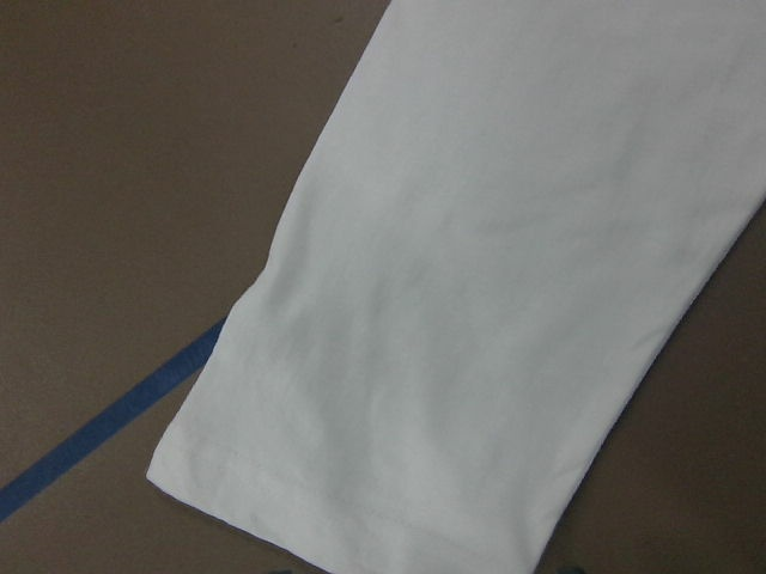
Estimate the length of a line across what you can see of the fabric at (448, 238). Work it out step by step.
Physical size ≈ 14.3 cm
Endpoints: (306, 164), (660, 349)
Size in the image = sqrt((660 - 306)^2 + (349 - 164)^2) = 399 px
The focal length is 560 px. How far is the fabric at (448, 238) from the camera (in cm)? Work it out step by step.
Depth = focal length * physical size / size in the image = 560 * 14.3 / 399 = 20.1 cm
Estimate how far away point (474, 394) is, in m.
0.188
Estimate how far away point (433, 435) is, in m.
0.186
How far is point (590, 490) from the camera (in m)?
0.176
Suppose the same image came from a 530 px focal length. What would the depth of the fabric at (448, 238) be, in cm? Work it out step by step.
Depth = focal length * physical size / size in the image = 530 * 14.3 / 399 = 19.0 cm
